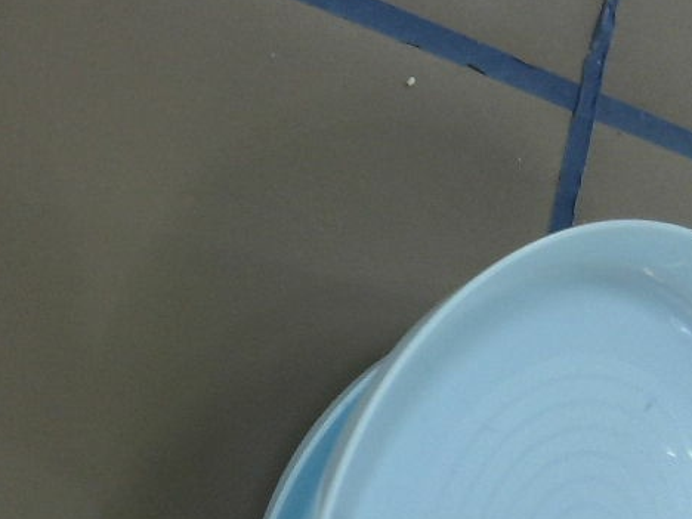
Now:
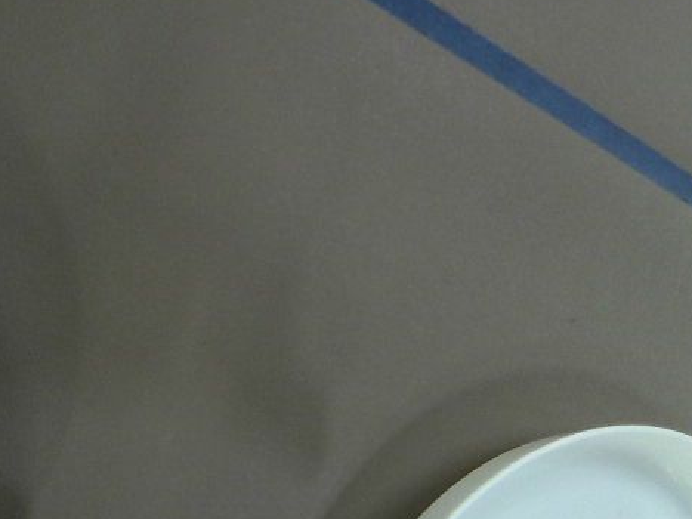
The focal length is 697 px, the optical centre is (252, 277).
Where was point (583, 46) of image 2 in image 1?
out of view
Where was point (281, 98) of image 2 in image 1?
out of view
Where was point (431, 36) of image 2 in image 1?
out of view
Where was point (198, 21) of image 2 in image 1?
out of view
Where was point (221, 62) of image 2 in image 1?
out of view
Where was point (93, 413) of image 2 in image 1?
out of view
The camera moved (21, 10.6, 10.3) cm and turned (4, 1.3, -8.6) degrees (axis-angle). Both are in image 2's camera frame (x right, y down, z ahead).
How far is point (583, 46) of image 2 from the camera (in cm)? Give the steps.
In image 1: out of view, so can't triangulate
Depth by eye ≈ 21.7 cm
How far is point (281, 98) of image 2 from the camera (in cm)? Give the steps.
In image 1: out of view, so can't triangulate
Depth by eye ≈ 18.1 cm
